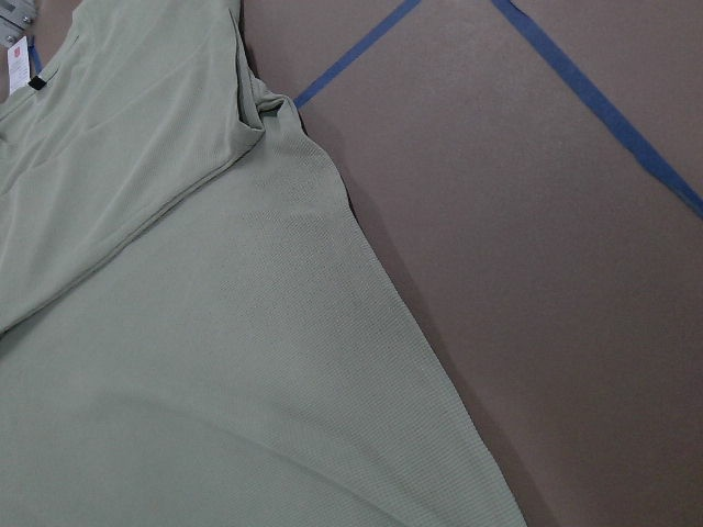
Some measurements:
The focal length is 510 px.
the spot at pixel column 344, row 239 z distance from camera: 33.6cm
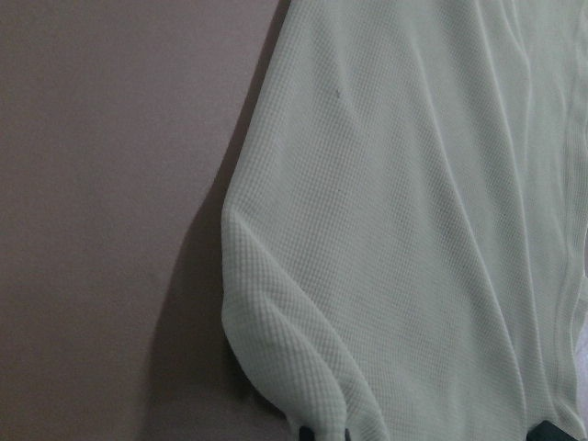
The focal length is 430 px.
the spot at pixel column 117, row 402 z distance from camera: 14.4cm
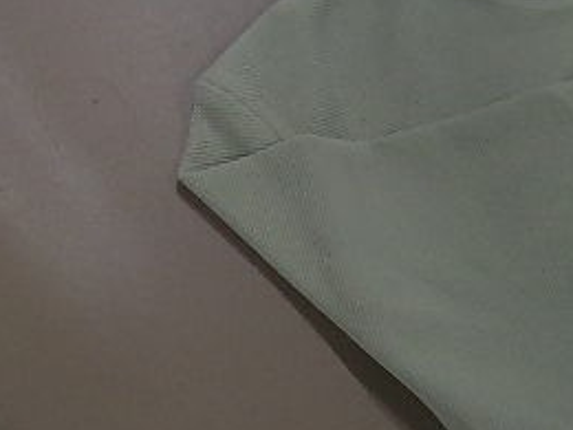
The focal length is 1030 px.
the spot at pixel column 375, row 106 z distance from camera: 47.4cm
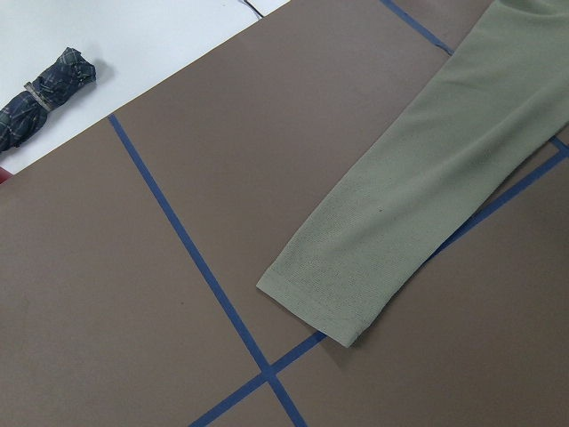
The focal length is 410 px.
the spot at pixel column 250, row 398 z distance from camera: 40.5cm
